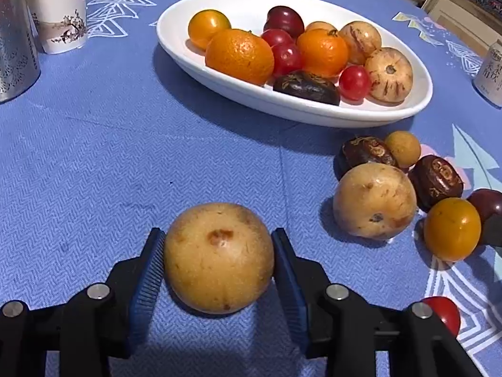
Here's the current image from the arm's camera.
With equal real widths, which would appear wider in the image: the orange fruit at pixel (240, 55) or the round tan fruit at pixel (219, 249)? the round tan fruit
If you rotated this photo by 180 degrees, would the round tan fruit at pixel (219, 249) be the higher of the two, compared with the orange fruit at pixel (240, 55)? yes
